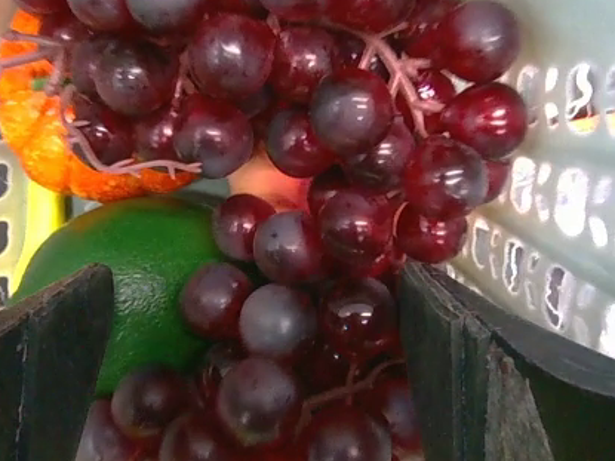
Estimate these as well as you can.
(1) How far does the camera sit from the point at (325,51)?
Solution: 13.0 cm.
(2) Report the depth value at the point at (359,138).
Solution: 12.6 cm.
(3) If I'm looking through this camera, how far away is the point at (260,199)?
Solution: 15.9 cm.
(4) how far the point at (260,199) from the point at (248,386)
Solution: 5.1 cm.
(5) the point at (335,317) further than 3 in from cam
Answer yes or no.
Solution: Yes.
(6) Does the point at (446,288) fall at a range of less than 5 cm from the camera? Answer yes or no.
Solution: No.
